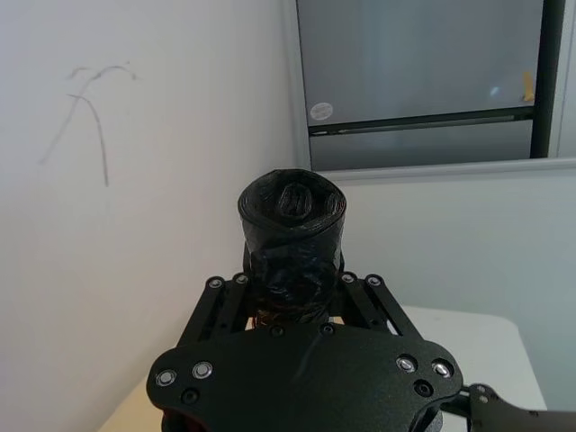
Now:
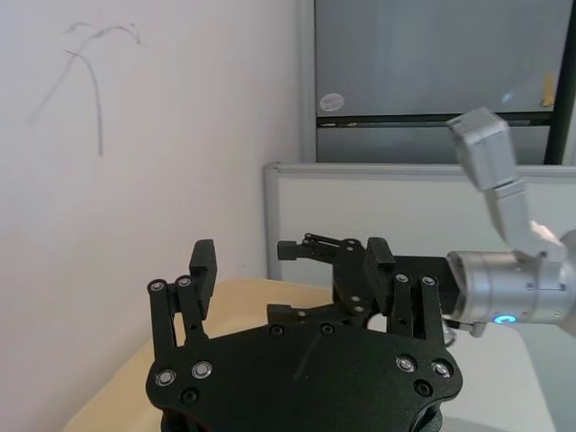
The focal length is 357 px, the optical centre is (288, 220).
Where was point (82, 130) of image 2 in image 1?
[89, 166]
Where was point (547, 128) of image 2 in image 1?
[530, 122]
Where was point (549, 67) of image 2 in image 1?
[527, 63]
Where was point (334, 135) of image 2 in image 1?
[326, 143]
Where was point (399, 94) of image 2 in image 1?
[386, 99]
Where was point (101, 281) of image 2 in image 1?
[115, 303]
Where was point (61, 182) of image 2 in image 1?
[73, 215]
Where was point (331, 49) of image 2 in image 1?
[317, 60]
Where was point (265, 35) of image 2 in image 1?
[252, 54]
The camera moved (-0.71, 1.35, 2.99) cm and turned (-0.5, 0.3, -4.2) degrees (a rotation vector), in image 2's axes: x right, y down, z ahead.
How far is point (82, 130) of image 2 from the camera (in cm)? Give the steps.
In image 1: (89, 166)
Lens distortion: small
With the camera's turn undone = (89, 166) rotated by (0.5, -0.3, 4.2) degrees = (91, 148)
Shift in y = 148 - 130 = 18 px
Pixels from centre = 148 - 220 = -72 px
Depth = (focal length · move down - pixels from centre · move ahead) / shift = (357 · 1.35 - (-72) · 2.99) / 18 = (481.95 - (-215.28)) / 18 = 697.23 / 18 = 38.7 cm
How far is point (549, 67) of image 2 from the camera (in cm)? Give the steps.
In image 1: (527, 63)
Lens distortion: small
With the camera's turn undone = (527, 63) rotated by (0.5, -0.3, 4.2) degrees = (536, 78)
Shift in x = 536 - 549 = -13 px
Pixels from centre = 536 - 288 = 248 px
Depth = (focal length · move right - pixels from centre · move ahead) / shift = (357 · (-0.71) - 248 · 2.99) / (-13) = (-253.47 - 741.52) / (-13) = -994.99 / (-13) = 76.5 cm
